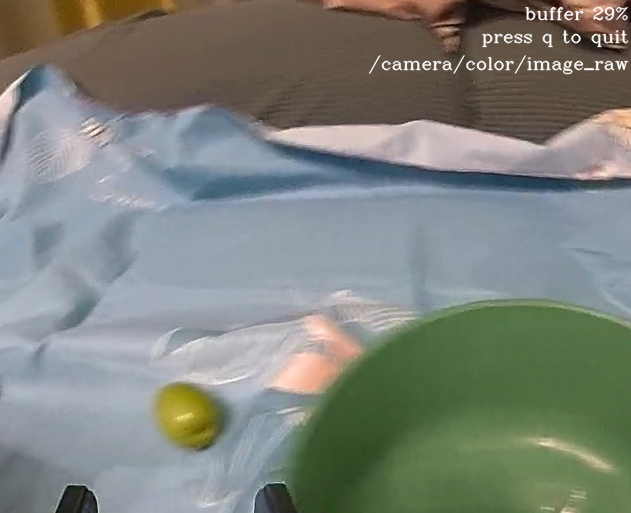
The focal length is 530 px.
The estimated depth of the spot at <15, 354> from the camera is 30.7 centimetres.
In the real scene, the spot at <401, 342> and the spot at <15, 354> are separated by 25.4 centimetres, point to point.
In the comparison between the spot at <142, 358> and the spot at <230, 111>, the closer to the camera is the spot at <142, 358>.
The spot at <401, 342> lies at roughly 21.9 centimetres from the camera.
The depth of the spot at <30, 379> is 30.7 centimetres.
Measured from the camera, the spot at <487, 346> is 23.4 centimetres away.
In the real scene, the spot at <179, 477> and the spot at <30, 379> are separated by 13.9 centimetres, point to point.
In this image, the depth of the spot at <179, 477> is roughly 24.9 centimetres.
